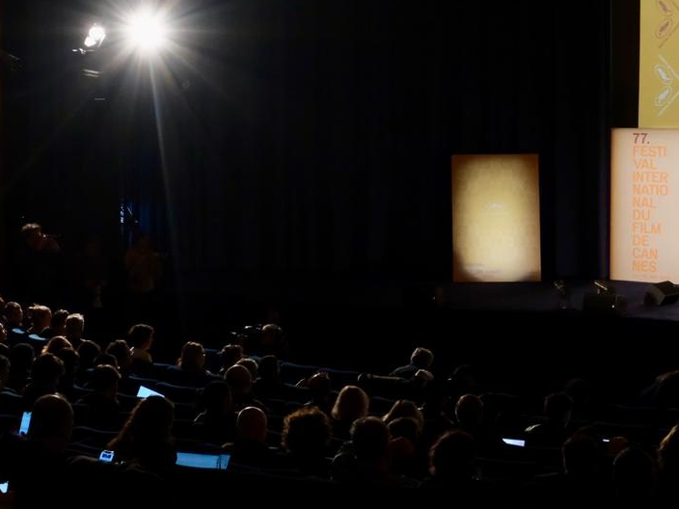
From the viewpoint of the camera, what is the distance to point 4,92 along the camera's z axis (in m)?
14.1

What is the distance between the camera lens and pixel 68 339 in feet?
25.8

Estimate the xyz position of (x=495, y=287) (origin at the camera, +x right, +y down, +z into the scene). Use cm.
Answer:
(170, 36, 1290)

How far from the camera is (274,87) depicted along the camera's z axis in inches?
577

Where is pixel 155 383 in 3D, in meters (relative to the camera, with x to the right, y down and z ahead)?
(-1.15, 0.80, 7.38)

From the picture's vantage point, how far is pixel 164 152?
48.7 feet

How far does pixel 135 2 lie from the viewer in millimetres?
14539

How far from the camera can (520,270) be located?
13.4 meters

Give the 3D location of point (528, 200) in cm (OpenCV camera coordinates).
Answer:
(215, -63, 1338)

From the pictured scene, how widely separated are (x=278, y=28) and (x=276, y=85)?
72 centimetres

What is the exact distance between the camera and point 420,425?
536 centimetres

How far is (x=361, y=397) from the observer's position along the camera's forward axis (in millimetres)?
5772

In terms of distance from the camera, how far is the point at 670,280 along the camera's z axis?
42.4 feet
